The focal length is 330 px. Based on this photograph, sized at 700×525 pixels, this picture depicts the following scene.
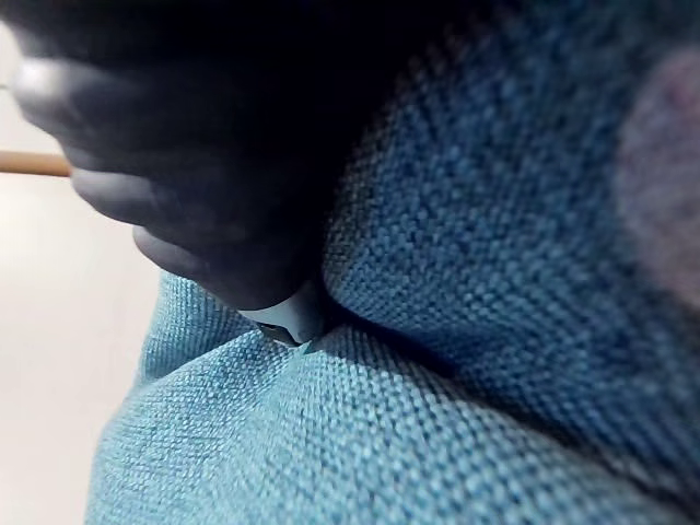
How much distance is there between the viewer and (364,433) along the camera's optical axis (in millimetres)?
53

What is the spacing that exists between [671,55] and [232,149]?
1.62 inches

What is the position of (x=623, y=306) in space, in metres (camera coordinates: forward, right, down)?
(0.029, 0.025, 0.003)

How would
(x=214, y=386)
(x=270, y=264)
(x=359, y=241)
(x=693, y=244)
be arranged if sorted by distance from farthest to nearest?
(x=214, y=386) > (x=270, y=264) > (x=359, y=241) > (x=693, y=244)

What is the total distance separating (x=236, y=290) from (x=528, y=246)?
0.187 feet

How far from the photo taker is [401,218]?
0.04 metres

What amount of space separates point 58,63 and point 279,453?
7.0 cm

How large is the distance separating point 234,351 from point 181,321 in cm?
2.3

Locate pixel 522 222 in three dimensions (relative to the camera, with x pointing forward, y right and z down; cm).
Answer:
(3.2, 1.8, -0.5)

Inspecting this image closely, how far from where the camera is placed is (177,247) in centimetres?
6.6

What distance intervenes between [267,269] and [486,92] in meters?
0.05

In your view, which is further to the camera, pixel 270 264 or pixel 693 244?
pixel 270 264

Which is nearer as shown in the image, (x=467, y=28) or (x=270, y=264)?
(x=467, y=28)

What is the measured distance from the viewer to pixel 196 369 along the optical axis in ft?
0.33

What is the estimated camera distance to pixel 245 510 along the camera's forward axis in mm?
65

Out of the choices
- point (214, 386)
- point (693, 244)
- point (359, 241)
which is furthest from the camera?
point (214, 386)

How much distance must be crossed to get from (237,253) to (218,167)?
0.02 m

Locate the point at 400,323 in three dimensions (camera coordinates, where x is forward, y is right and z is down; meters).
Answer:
(0.053, 0.009, 0.008)

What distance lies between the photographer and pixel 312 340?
0.08m

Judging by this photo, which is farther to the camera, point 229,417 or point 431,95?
point 229,417

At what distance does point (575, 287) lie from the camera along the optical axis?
0.103 ft

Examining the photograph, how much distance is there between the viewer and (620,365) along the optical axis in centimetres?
3.1

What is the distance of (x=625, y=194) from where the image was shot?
26mm
